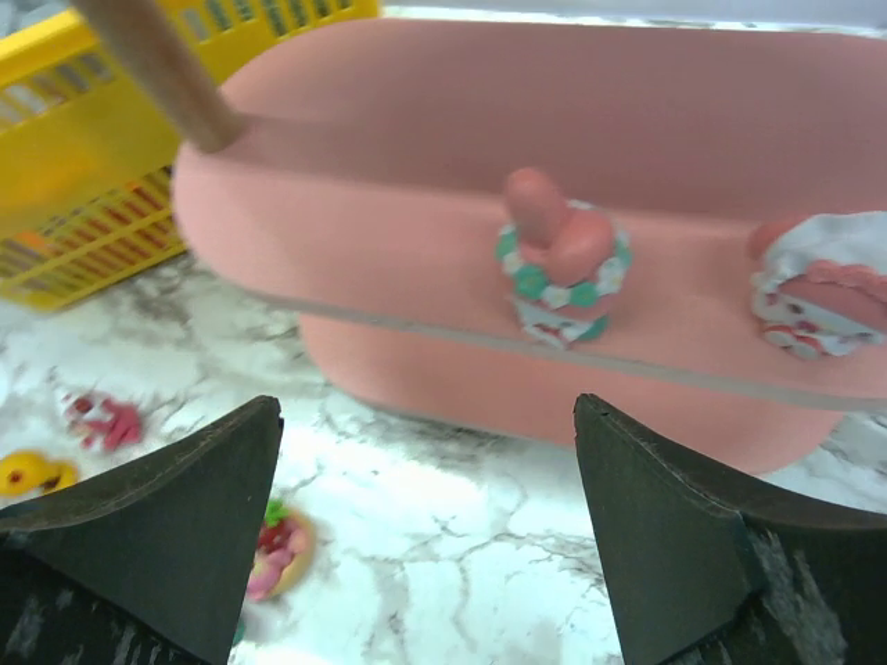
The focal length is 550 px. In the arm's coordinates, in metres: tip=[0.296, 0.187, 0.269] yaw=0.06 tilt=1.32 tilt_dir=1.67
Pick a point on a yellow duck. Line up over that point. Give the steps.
Yellow duck: at (25, 471)
Going straight down, the gripper lands at: (504, 520)
Error right in the picture ≈ -0.348 m
Error up in the picture ≈ 0.038 m
Picture right, in the arm's axes = (cos(yaw), sin(yaw)) = (cos(0.06), sin(0.06)) = (0.998, 0.060)
Picture up, in the arm's axes = (-sin(yaw), cos(yaw)) = (-0.060, 0.998)
Move = error right * picture right + error up * picture up = -0.348 * (0.998, 0.060) + 0.038 * (-0.060, 0.998) = (-0.350, 0.017) m
Goal = tip + move = (0.296, 0.187) + (-0.350, 0.017) = (-0.054, 0.204) m
Length of the move = sqrt((-0.350)^2 + 0.017^2) = 0.350 m
Lined up to begin with (within 0.02 m)? 0.350 >= 0.02, so no
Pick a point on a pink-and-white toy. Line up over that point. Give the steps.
Pink-and-white toy: at (821, 283)
Going straight down, the gripper lands at: (504, 520)
Error right in the picture ≈ 0.115 m
Error up in the picture ≈ 0.034 m
Picture right, in the arm's axes = (cos(yaw), sin(yaw)) = (cos(0.06), sin(0.06)) = (0.998, 0.060)
Picture up, in the arm's axes = (-sin(yaw), cos(yaw)) = (-0.060, 0.998)
Move = error right * picture right + error up * picture up = 0.115 * (0.998, 0.060) + 0.034 * (-0.060, 0.998) = (0.113, 0.041) m
Goal = tip + move = (0.296, 0.187) + (0.113, 0.041) = (0.409, 0.228) m
Length of the move = sqrt(0.113^2 + 0.041^2) = 0.120 m
Lined up to begin with (within 0.02 m)? 0.120 >= 0.02, so no
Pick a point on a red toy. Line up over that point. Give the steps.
Red toy: at (106, 421)
Going straight down, the gripper lands at: (504, 520)
Error right in the picture ≈ -0.297 m
Error up in the picture ≈ 0.075 m
Picture right, in the arm's axes = (cos(yaw), sin(yaw)) = (cos(0.06), sin(0.06)) = (0.998, 0.060)
Picture up, in the arm's axes = (-sin(yaw), cos(yaw)) = (-0.060, 0.998)
Move = error right * picture right + error up * picture up = -0.297 * (0.998, 0.060) + 0.075 * (-0.060, 0.998) = (-0.301, 0.057) m
Goal = tip + move = (0.296, 0.187) + (-0.301, 0.057) = (-0.005, 0.244) m
Length of the move = sqrt((-0.301)^2 + 0.057^2) = 0.306 m
Lined up to begin with (within 0.02 m)? 0.306 >= 0.02, so no
